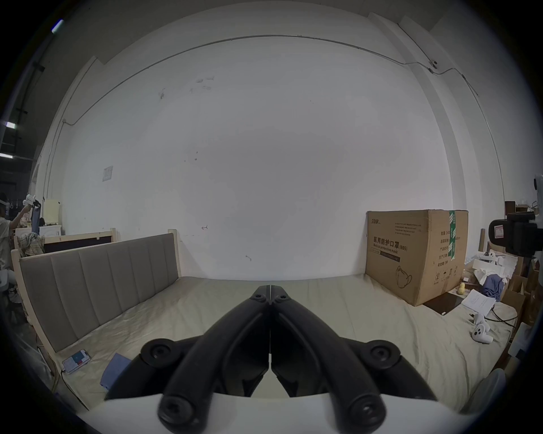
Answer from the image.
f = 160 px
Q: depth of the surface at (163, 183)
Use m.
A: 1.148 metres
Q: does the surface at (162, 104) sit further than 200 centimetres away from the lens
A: No
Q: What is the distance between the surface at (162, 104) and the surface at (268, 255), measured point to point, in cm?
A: 182.0 centimetres
